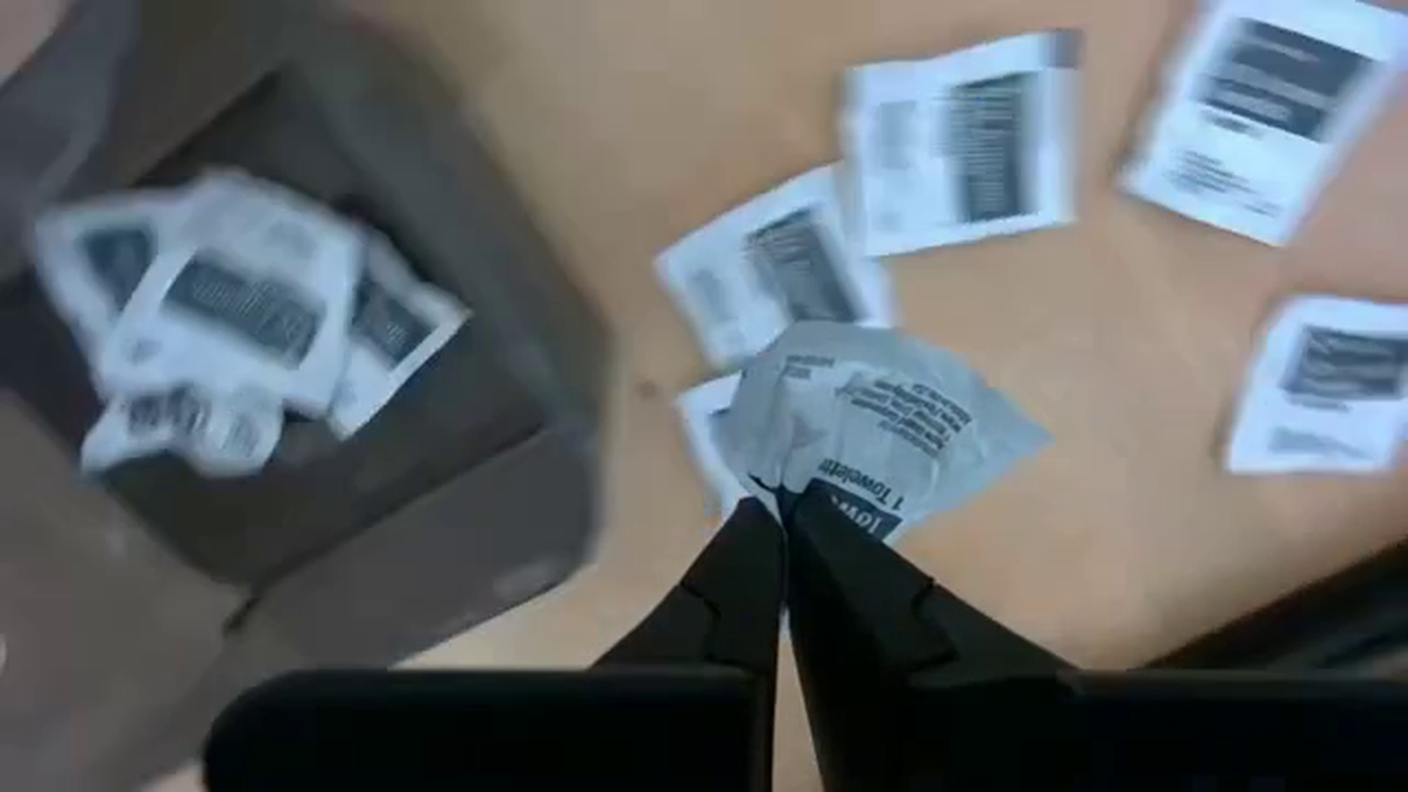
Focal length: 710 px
### The square white packet at (955, 119) width?
A) 8.7 centimeters
B) 13.3 centimeters
C) 3.8 centimeters
D) 5.8 centimeters
D) 5.8 centimeters

### Please report the distance between the lens and the square white packet at (955, 119).
A) 38.6 centimeters
B) 18.1 centimeters
C) 8.5 centimeters
D) 4.0 centimeters
B) 18.1 centimeters

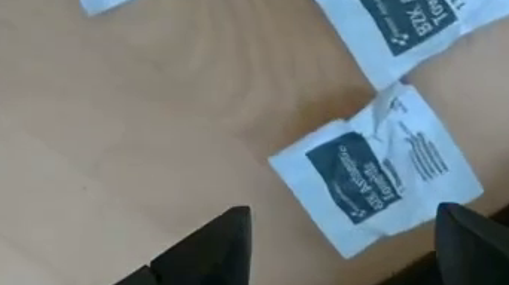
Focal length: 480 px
### Please report the distance between the lens and the square white packet at (371, 172).
A) 49.0 centimeters
B) 8.9 centimeters
C) 15.7 centimeters
D) 27.8 centimeters
C) 15.7 centimeters

